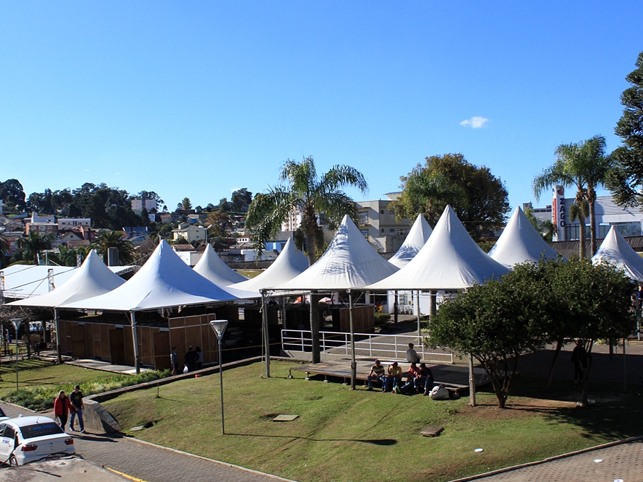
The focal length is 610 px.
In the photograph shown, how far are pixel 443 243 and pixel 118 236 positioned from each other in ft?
205

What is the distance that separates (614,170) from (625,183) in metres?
0.67

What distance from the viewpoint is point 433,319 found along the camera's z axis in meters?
16.3

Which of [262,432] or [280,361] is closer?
[262,432]

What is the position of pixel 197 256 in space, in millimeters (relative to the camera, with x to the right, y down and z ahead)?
(-13607, 1699, 67584)

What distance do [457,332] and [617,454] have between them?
448cm

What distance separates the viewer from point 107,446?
1698 cm

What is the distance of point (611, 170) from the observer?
24.8 metres

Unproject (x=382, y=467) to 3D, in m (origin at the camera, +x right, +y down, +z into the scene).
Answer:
(1.32, 4.90, 13.07)

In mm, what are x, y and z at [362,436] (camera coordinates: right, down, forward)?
(1029, 4948, 15339)

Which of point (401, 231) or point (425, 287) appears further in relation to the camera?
point (401, 231)

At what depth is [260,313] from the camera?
1363 inches

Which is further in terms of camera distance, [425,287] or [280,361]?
[280,361]

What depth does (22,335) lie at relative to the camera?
4070 centimetres

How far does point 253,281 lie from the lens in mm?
36361

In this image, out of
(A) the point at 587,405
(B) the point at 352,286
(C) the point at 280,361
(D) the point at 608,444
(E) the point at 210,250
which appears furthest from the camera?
(E) the point at 210,250

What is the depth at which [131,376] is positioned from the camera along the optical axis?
25.0 m

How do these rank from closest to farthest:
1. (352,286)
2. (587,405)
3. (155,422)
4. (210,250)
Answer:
(587,405) < (155,422) < (352,286) < (210,250)

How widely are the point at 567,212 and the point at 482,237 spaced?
9981 mm

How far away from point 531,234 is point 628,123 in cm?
865

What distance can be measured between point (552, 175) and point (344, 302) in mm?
15187

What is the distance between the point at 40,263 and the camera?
74.3 meters

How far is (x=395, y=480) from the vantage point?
12.2 meters
